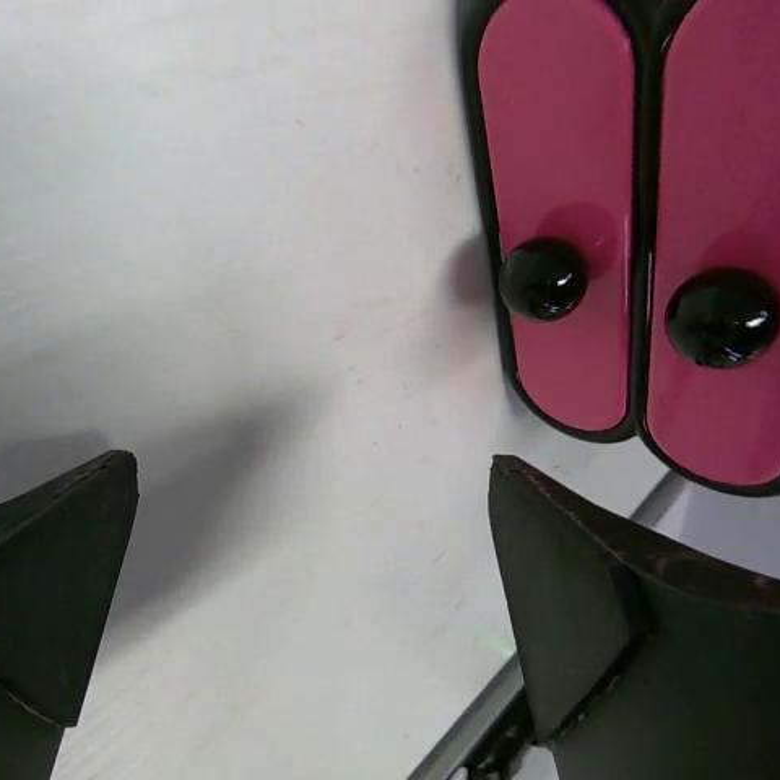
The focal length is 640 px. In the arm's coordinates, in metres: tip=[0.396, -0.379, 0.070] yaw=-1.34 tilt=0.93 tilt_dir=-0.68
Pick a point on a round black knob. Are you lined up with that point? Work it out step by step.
Round black knob: at (725, 312)
Going straight down, the gripper lands at: (191, 413)
Gap right in the picture ≈ 0.122 m
Gap up in the picture ≈ 0.024 m
Picture right, in the arm's axes = (cos(yaw), sin(yaw)) = (cos(-1.34), sin(-1.34)) = (0.229, -0.973)
Picture up, in the arm's axes = (-sin(yaw), cos(yaw)) = (0.973, 0.229)
Move = gap right × picture right + gap up × picture up = 0.122 × (0.229, -0.973) + 0.024 × (0.973, 0.229) = (0.051, -0.113) m
Target = tip + move = (0.396, -0.379) + (0.051, -0.113) = (0.447, -0.492) m
Distance to move = √(0.051² + (-0.113)²) = 0.124 m
Lined up (within 0.02 m)? 0.124 ≥ 0.02, so no
